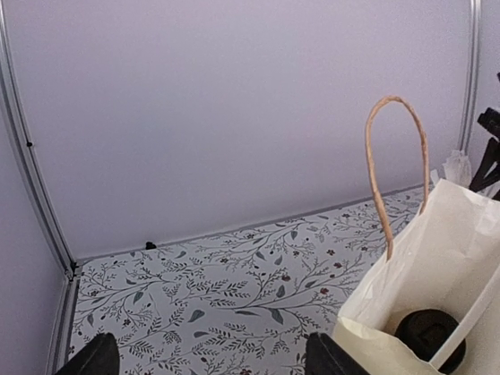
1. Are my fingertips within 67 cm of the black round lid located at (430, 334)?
yes
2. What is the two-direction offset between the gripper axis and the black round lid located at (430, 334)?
right: 23.4 cm, then down: 15.2 cm
